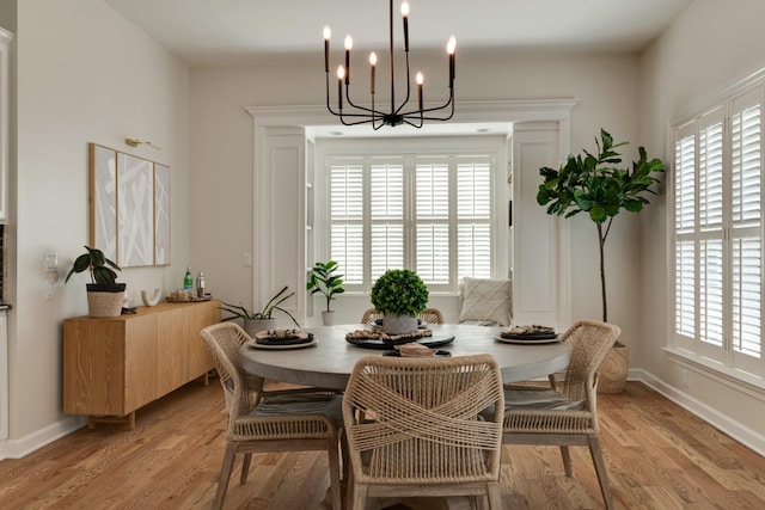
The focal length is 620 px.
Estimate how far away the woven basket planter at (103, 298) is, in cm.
378.3
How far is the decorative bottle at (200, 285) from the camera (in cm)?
523.8
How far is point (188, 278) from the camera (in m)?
5.209
